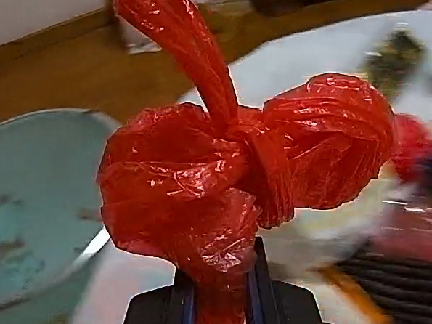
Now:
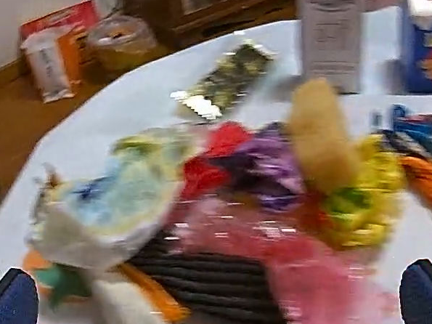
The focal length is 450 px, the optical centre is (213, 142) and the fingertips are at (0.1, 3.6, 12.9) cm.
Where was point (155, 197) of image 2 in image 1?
[365, 195]
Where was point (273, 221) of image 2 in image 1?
out of view
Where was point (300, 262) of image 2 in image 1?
out of view
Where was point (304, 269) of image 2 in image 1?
out of view
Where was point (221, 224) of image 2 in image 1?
out of view
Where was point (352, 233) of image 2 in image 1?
out of view
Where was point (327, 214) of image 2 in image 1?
out of view
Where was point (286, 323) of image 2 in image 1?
out of view
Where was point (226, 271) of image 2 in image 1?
out of view
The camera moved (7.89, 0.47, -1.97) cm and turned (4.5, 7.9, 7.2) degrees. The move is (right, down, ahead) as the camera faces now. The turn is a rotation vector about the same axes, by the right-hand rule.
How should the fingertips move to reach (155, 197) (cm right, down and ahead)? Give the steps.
In image 1: (365, 195)
Lens distortion: small
Corrected for the turn = (365, 195) rotated by (-4.5, -7.9, -7.2) degrees = (307, 213)
Parallax in x = 307 - 155 = 152 px
Pixels from centre = 307 - 213 = 94 px
Depth = (focal length × move right - pixels from centre × move ahead) / parallax = (450 × 7.89 - 94 × (-1.97)) / 152 = (3550.5 - (-185.18)) / 152 = 3735.68 / 152 = 24.6 cm
Right of the camera = (x - centre x) × depth / focal length = (155 - 213) × 24.6 / 450 = -3.2 cm
Down from the camera = (y - centre y) × depth / focal length = (197 - 142) × 24.6 / 450 = 3.0 cm
Offset = (right, down, depth) - fingertips = (-3.2, 3.0, 24.6) - (0.1, 3.6, 12.9) = (-3.3, -0.6, 11.7) cm
Between the fingers? no
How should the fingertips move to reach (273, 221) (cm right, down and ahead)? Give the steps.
In image 1: out of view, so can't triangulate
Estimated depth ≈ 21.6 cm
Right of the camera = (x - centre x) × depth / focal length = (273 - 213) × 21.6 / 450 = 2.9 cm
Down from the camera = (y - centre y) × depth / focal length = (221 - 142) × 21.6 / 450 = 3.8 cm
Offset = (right, down, depth) - fingertips = (2.9, 3.8, 21.6) - (0.1, 3.6, 12.9) = (2.8, 0.2, 8.7) cm
Between the fingers? no
